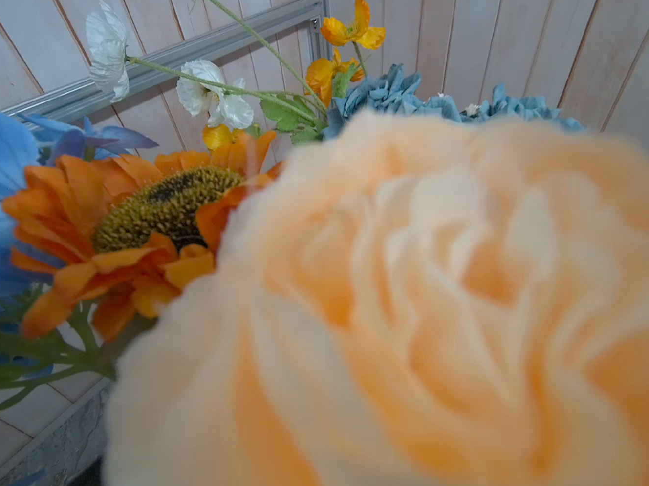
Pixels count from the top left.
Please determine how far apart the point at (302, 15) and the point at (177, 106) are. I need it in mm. 284 mm.
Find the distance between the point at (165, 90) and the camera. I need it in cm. 51.2 cm.
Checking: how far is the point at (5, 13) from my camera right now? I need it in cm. 35.5 cm.
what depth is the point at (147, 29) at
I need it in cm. 46.6 cm.
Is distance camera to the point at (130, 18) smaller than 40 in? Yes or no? Yes.
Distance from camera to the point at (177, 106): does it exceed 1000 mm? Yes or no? No.
